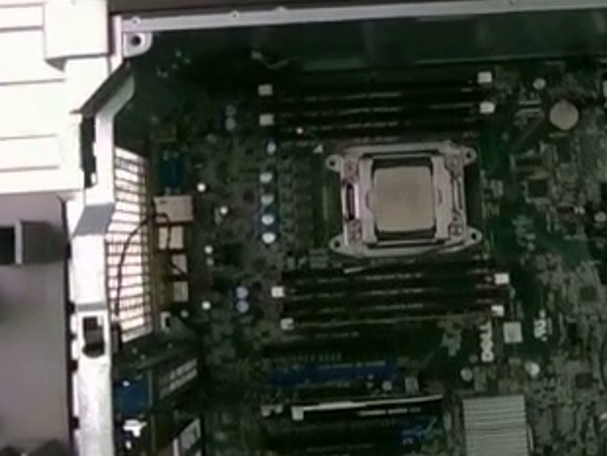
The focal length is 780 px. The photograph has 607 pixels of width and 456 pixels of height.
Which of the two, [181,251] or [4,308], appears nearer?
[181,251]

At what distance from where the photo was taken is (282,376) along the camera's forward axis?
530mm

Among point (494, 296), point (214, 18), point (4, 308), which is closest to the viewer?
point (214, 18)

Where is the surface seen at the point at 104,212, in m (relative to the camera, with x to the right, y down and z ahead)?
(-0.098, -0.008, 0.406)

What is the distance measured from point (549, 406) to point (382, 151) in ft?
0.674

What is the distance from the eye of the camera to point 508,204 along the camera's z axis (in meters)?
0.519

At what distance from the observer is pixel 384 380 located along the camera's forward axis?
1.716 feet

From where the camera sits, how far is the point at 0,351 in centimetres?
56.7

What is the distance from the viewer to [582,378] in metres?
0.509

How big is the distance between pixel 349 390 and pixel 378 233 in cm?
10.6

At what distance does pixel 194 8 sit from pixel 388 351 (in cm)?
25.8

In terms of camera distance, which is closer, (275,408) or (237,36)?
(237,36)

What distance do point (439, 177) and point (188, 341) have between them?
197mm

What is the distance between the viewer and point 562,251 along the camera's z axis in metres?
0.514

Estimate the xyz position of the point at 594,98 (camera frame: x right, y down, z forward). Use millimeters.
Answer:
(200, -89, 513)

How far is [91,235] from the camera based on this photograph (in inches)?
15.61

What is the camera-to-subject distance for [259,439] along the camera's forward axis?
1.744 feet

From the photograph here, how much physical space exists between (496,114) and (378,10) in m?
0.170

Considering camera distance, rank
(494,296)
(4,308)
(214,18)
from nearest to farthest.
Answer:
(214,18) → (494,296) → (4,308)

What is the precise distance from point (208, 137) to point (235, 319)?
4.91 inches

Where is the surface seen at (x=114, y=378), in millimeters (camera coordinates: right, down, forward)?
(-95, 77, 418)

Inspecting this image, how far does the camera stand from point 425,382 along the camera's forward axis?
0.521 m

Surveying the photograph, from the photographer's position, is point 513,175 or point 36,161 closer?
point 513,175
